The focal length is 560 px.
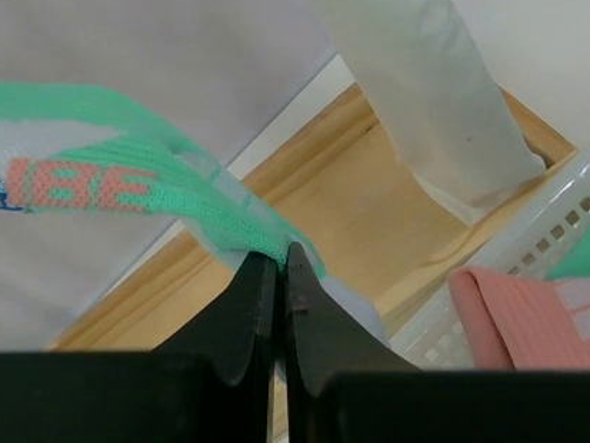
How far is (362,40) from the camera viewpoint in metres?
0.263

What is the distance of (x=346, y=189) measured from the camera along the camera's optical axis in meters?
0.540

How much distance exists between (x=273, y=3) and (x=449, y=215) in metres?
0.348

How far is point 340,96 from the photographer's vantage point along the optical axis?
1.768 feet

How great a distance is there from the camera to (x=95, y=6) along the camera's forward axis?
0.570 meters

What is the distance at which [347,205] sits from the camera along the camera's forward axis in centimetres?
52.8

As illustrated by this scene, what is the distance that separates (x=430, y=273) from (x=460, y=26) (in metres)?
0.180

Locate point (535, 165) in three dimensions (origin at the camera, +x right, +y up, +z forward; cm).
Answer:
(14.5, 3.4, 34.0)

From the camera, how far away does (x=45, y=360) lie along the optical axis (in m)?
0.035

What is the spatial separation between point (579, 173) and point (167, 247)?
16.53 inches

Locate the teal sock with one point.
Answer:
(25, 163)

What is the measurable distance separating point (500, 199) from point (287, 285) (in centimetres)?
29.1

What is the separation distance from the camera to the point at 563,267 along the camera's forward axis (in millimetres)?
294

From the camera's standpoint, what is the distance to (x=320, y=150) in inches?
22.13

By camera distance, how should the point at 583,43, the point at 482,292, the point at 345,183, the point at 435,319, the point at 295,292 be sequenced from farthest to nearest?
the point at 345,183 > the point at 583,43 > the point at 435,319 > the point at 482,292 > the point at 295,292

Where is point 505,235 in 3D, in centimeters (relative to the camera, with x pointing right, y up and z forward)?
(11.1, -0.7, 30.0)

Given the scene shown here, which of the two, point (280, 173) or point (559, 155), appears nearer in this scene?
point (559, 155)

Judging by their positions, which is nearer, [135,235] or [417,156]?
[417,156]
